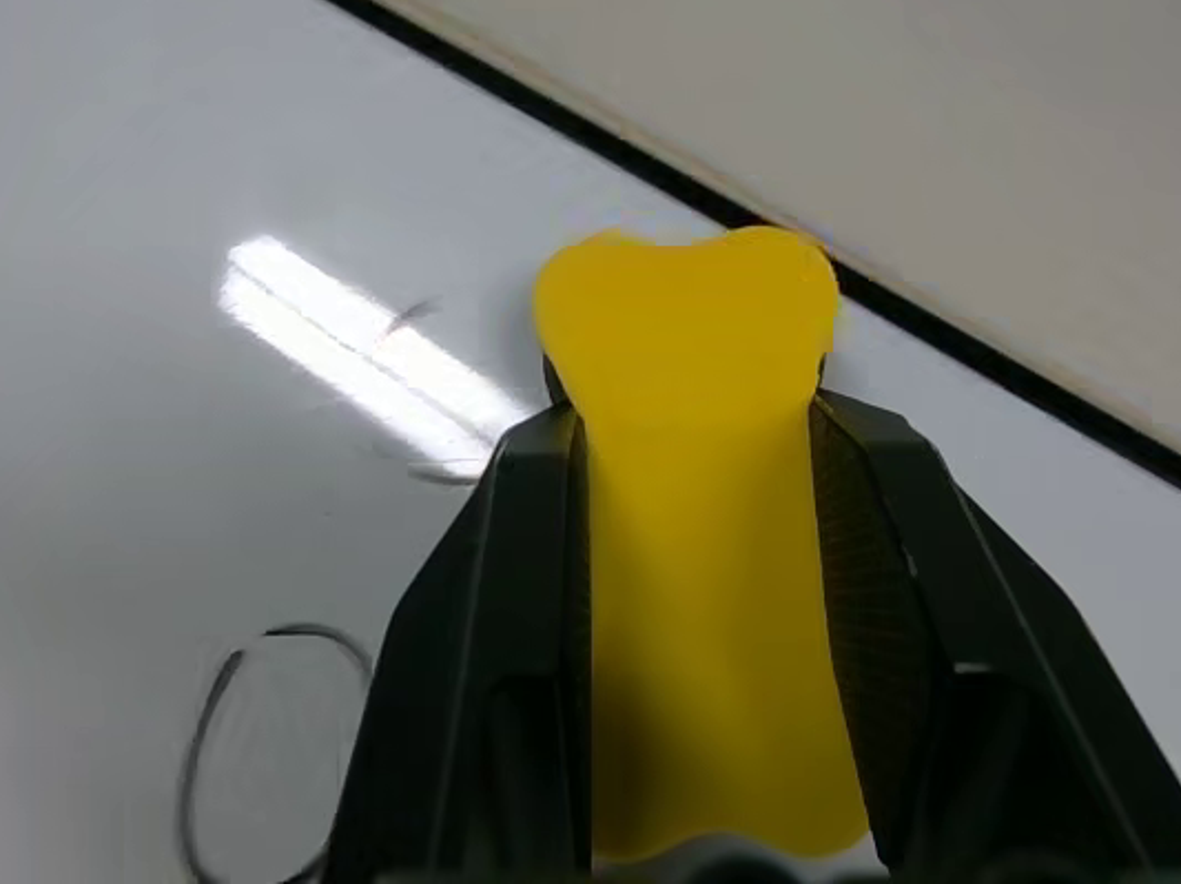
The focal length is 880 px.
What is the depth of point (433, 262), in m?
0.127
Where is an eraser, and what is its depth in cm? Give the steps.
Location: (699, 488)
Edges: (682, 247), (714, 831)
Span in the image = √((714 − 682)² + (831 − 247)²) = 585 px
Physical span ≈ 6.2 cm
Depth = focal length × physical span ÷ span in the image = 880 × 6.2 ÷ 585 = 9.3 cm
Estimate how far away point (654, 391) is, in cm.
9.6
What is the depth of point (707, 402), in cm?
9.6
